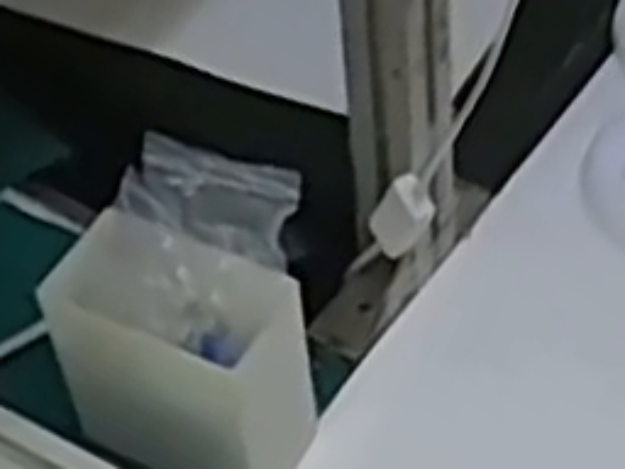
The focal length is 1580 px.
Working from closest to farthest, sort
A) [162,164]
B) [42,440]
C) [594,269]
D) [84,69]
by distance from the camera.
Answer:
[42,440]
[162,164]
[594,269]
[84,69]

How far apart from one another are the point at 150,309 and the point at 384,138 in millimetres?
164

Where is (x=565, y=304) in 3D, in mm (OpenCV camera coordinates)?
(144, 40, 894)

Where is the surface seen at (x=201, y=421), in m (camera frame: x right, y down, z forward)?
(-0.054, 0.091, 0.785)

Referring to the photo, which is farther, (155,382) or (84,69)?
(84,69)

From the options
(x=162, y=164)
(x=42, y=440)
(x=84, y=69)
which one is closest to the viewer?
(x=42, y=440)

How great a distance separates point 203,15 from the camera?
1.07 meters

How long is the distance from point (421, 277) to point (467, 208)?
0.176 ft

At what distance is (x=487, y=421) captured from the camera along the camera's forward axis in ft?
2.88

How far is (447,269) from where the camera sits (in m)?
0.93

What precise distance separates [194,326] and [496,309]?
0.19m

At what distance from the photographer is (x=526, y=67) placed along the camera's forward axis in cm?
103.5

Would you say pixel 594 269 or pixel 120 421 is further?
pixel 594 269

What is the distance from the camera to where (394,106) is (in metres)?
0.81

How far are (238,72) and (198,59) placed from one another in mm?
34

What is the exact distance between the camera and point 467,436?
2.887ft

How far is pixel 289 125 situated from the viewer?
1066mm

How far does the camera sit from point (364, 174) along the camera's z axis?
2.828ft

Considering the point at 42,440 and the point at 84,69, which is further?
the point at 84,69

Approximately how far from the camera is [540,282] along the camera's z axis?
906mm

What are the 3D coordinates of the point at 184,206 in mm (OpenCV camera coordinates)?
(-61, -14, 756)

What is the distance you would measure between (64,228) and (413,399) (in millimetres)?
251
